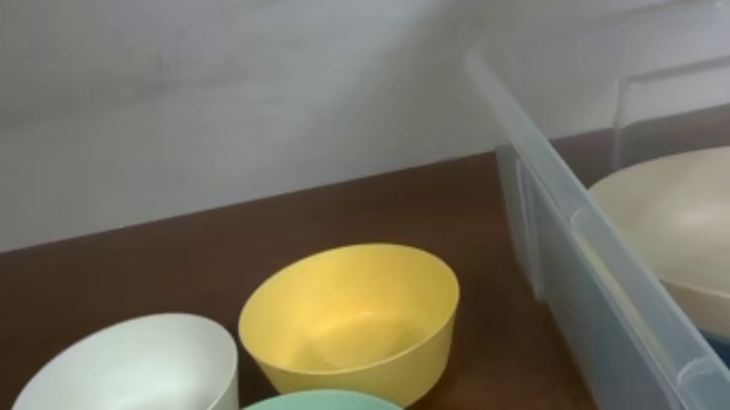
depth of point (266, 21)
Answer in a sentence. It's about 57.4 centimeters away.
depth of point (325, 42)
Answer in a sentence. It's about 58.4 centimeters away.
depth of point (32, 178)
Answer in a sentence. It's about 61.7 centimeters away.
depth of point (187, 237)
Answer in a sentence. It's about 59.0 centimeters away.
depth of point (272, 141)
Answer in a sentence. It's about 61.6 centimeters away.
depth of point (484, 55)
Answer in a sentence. It's about 42.3 centimeters away.
